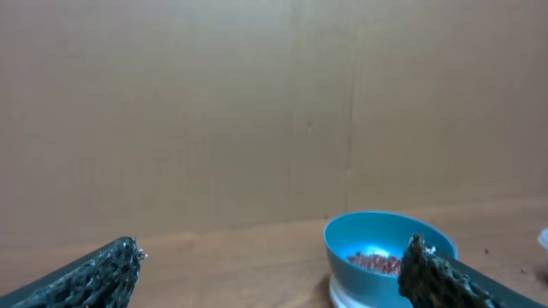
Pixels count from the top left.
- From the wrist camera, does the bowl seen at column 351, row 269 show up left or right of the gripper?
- right
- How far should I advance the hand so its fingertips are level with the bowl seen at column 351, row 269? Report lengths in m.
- 0.164 m
